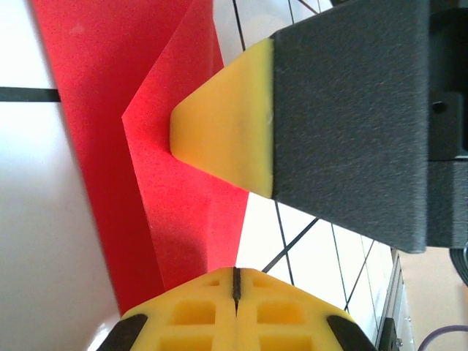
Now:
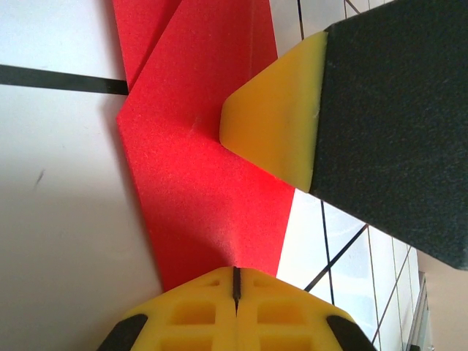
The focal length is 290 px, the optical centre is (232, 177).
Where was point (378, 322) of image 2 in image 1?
[346, 298]
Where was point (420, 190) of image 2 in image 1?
moved
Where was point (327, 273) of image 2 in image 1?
[284, 256]
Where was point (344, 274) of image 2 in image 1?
[302, 254]
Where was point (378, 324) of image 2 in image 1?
[346, 300]
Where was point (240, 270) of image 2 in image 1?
on the gripper
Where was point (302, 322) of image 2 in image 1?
on the gripper
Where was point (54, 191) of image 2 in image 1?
out of view
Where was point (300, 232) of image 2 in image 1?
[251, 219]
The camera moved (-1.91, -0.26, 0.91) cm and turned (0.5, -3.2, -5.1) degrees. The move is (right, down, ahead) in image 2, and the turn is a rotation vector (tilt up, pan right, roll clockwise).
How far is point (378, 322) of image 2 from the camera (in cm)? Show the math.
Match in image 1: (346, 298)
Lens distortion: small
With the camera's turn undone = (346, 298) rotated by (-0.5, 3.2, 5.1) degrees = (354, 314)
Disparity in x = 354 - 378 = -24 px
Pixels from centre = 354 - 232 = 122 px
Depth = (focal length * move right - pixels from centre * move ahead) / disparity = (290 * (-1.91) - 122 * 0.91) / (-24) = (-553.9 - 111.02) / (-24) = -664.92 / (-24) = 27.7 cm
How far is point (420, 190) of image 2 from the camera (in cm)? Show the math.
Match in image 1: it moved, so can't triangulate
Depth by eye ~ 5.6 cm
